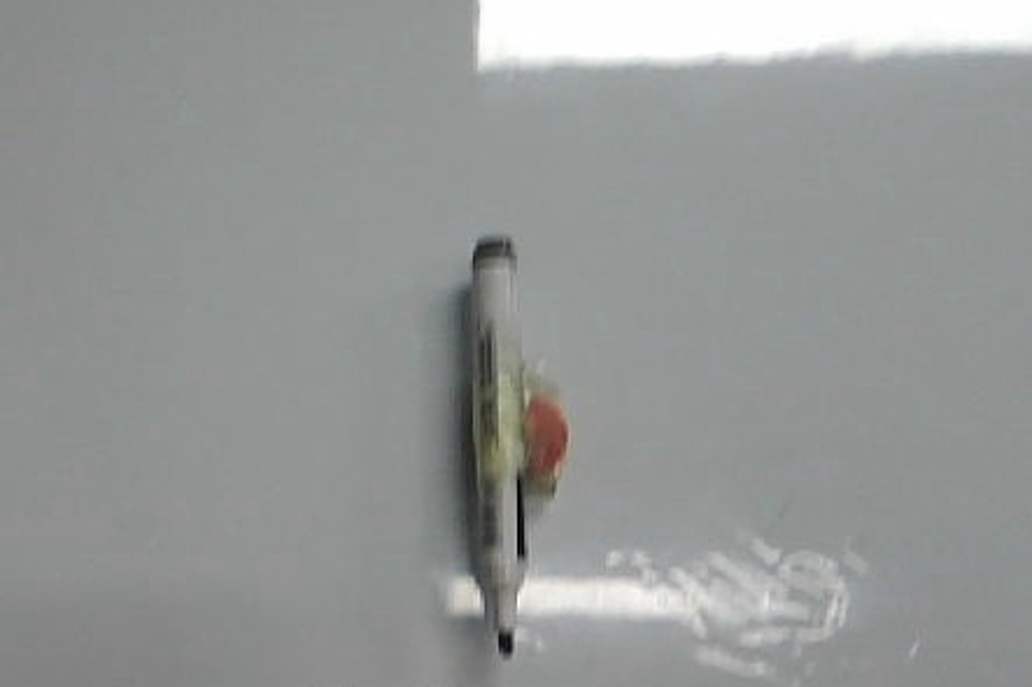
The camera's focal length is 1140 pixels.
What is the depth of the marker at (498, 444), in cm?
36.4
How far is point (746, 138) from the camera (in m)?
0.40
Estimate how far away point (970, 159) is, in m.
0.40
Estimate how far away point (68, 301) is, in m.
0.39
